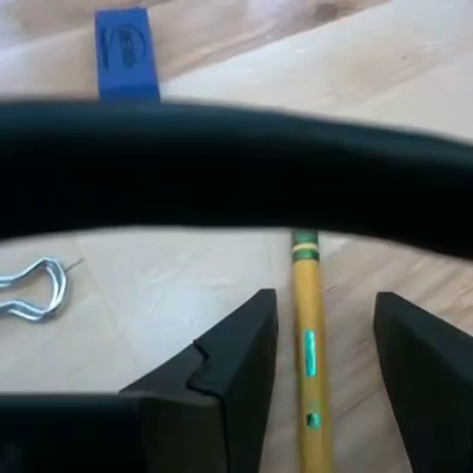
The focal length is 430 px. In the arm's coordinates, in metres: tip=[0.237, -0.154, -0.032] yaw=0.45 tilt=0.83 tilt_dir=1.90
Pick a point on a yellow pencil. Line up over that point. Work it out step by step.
Yellow pencil: at (310, 367)
Where the gripper would land: (328, 315)
Offset right in the image ~ -0.006 m
Offset up in the image ~ -0.014 m
Image right, in the arm's axes = (cos(yaw), sin(yaw)) = (cos(0.45), sin(0.45)) = (0.900, 0.435)
Image up, in the arm's axes = (-sin(yaw), cos(yaw)) = (-0.435, 0.900)
Move = offset right * image right + offset up * image up = -0.006 * (0.900, 0.435) + (-0.014) * (-0.435, 0.900) = (0.001, -0.015) m
Target = tip + move = (0.237, -0.154) + (0.001, -0.015) = (0.238, -0.169) m
Distance to move = sqrt(0.001**2 + (-0.015)**2) = 0.015 m
Already lined up (within 0.02 m)? 0.015 < 0.02, so yes
